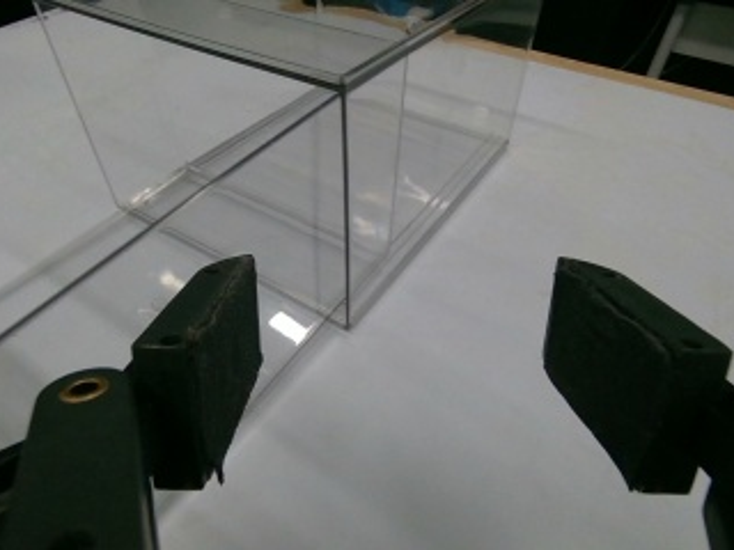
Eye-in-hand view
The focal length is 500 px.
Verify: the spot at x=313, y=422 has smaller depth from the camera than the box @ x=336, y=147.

Nope.

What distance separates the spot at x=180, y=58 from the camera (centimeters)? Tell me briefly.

Along the camera's viewing axis, the spot at x=180, y=58 is 19.6 centimeters out.

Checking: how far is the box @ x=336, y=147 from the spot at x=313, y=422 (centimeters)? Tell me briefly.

Measured in 3D, the distance from the box @ x=336, y=147 to the spot at x=313, y=422 is 10.1 centimeters.

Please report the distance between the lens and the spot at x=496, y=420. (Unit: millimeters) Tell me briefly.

In camera coordinates, the spot at x=496, y=420 has a depth of 190 millimeters.

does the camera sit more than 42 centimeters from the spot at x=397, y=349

Nope.

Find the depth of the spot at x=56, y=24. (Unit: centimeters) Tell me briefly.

The spot at x=56, y=24 lies at roughly 19.8 centimeters from the camera.

